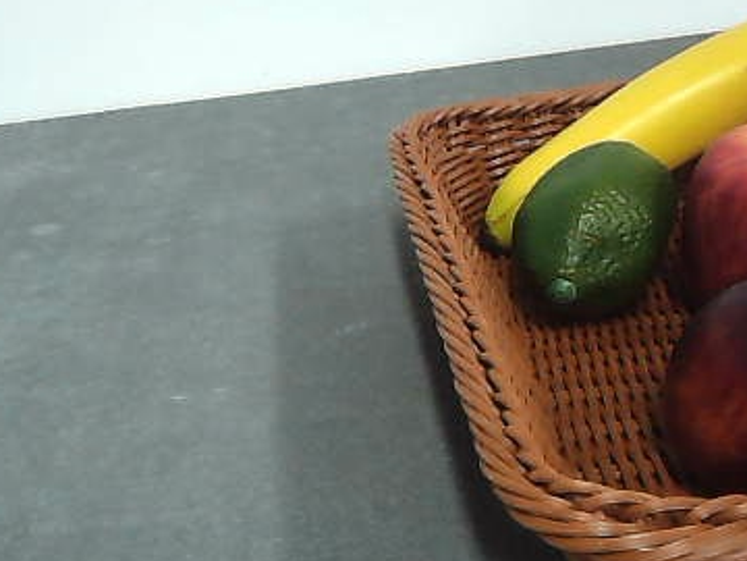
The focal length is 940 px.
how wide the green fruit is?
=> Around 53 mm, I'd say.
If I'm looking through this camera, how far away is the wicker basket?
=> The depth is 328 mm.
